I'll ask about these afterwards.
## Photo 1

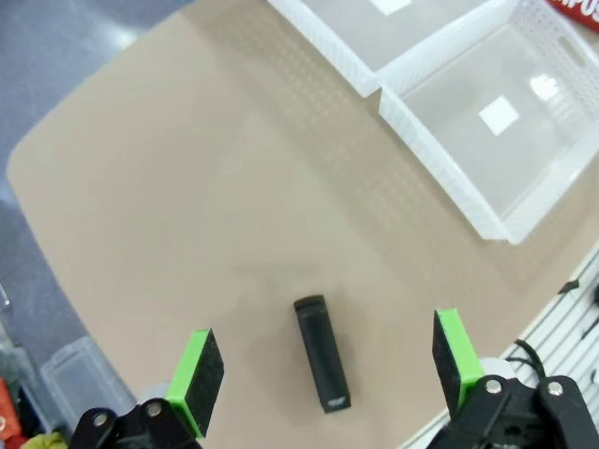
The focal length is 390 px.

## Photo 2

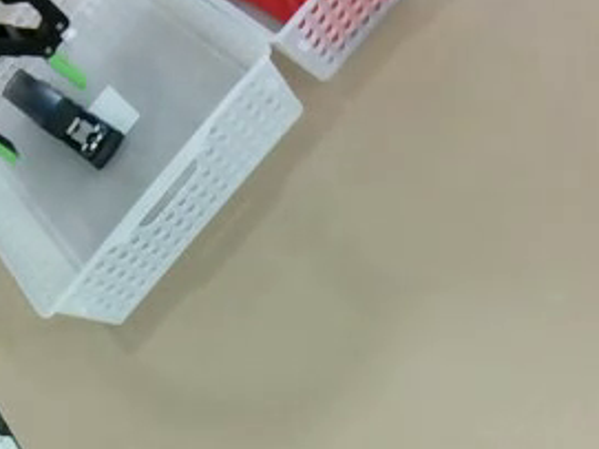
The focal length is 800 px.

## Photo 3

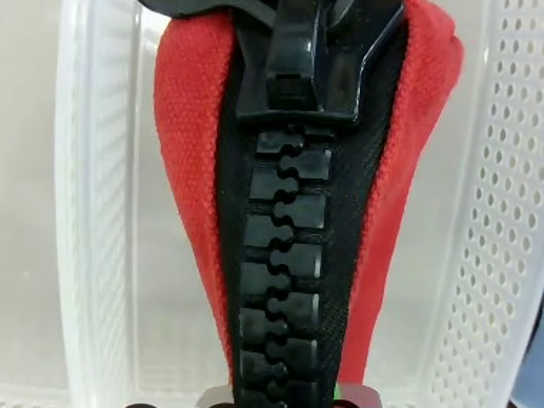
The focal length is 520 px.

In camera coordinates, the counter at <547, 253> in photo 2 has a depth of 42.6 cm.
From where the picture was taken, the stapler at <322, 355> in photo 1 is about 36.2 cm away.
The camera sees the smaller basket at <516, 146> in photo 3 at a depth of 24.0 cm.
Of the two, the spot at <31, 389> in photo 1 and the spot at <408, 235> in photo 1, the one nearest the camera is the spot at <408, 235> in photo 1.
